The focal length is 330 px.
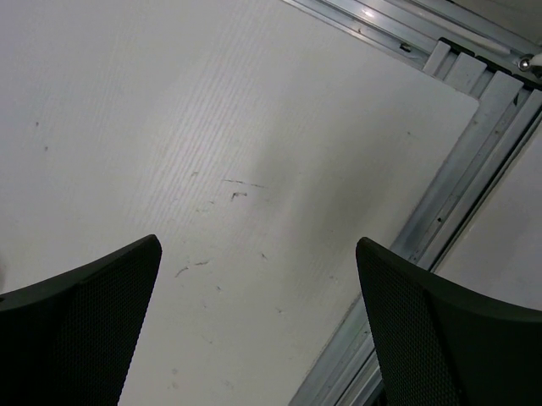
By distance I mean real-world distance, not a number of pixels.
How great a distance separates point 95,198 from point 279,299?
18.3 centimetres

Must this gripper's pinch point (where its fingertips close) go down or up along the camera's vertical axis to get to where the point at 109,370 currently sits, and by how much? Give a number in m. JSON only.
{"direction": "down", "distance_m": 0.036}

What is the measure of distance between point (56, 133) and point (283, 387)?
0.985 feet

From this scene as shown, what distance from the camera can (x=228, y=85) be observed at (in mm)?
254

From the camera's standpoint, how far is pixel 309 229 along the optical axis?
10.47 inches

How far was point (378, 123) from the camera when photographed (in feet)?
0.800

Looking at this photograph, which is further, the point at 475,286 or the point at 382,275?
the point at 475,286

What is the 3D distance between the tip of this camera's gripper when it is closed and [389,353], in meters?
0.068

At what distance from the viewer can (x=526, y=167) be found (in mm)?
229

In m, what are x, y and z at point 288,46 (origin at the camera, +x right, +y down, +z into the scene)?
(0.013, -0.119, 0.243)

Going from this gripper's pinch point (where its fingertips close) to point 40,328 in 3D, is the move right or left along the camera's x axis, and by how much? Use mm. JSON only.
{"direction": "left", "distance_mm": 46}

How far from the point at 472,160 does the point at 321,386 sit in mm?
232

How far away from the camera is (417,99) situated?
0.776 ft

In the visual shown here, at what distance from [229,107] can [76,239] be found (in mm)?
185

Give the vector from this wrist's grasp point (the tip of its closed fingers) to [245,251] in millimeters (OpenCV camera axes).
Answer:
(-15, 20, 128)

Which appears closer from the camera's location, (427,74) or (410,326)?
(410,326)

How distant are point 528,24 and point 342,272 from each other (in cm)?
21.4

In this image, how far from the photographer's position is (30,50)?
0.272 m

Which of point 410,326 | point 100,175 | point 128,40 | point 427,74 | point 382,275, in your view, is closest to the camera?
point 410,326

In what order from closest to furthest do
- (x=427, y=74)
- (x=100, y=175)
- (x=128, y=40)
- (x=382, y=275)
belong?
(x=382, y=275) < (x=427, y=74) < (x=128, y=40) < (x=100, y=175)

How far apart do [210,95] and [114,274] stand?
0.185 m

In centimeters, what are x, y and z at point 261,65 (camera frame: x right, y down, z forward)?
(-0.8, -10.7, 24.8)

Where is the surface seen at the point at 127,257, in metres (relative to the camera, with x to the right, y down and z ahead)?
(-0.052, 0.018, 0.119)

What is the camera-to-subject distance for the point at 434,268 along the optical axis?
26.0 cm

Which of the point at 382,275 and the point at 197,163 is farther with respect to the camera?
the point at 197,163

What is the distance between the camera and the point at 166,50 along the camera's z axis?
256 mm

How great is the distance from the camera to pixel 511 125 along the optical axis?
9.44 inches
